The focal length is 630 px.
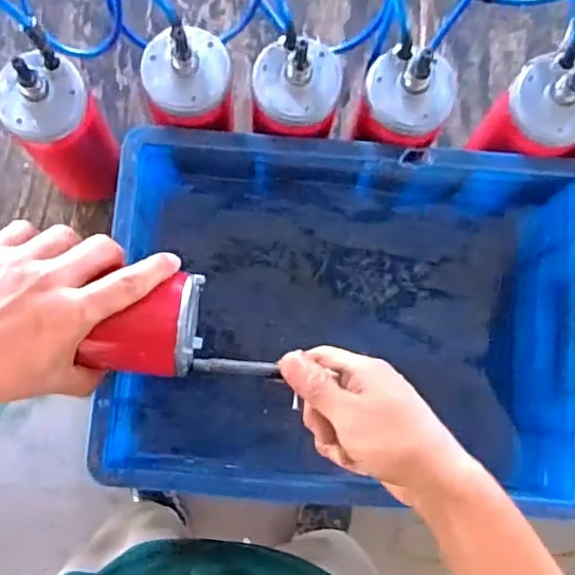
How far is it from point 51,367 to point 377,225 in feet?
1.094

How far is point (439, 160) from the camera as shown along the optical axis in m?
0.556

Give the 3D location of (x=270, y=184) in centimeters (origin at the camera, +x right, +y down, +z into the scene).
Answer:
(-1.6, -9.5, 59.7)

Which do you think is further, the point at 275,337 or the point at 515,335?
the point at 515,335

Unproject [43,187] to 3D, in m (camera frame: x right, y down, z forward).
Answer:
(-0.262, -0.107, 0.673)

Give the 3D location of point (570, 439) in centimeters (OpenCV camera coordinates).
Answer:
(22.9, 12.4, 51.9)

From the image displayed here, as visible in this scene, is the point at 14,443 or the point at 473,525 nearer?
the point at 473,525

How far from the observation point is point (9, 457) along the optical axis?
1.317 metres

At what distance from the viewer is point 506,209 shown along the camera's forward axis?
602 millimetres

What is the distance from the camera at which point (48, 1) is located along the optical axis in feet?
2.297

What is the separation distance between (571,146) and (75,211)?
476 mm

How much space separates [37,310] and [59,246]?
0.061 m

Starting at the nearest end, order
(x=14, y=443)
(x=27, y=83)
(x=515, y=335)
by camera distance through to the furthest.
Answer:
1. (x=27, y=83)
2. (x=515, y=335)
3. (x=14, y=443)

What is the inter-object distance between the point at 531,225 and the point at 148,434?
421 mm

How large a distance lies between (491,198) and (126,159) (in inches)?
13.01

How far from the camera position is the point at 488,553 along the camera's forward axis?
389 mm

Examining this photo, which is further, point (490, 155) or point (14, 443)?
point (14, 443)

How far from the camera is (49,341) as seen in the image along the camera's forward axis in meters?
0.391

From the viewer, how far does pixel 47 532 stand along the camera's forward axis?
130.7 centimetres

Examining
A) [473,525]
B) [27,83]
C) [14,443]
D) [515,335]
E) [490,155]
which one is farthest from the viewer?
[14,443]

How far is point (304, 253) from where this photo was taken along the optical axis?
1.998 ft

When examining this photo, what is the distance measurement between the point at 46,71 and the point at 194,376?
28.1 cm

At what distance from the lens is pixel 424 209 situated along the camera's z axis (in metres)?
0.606
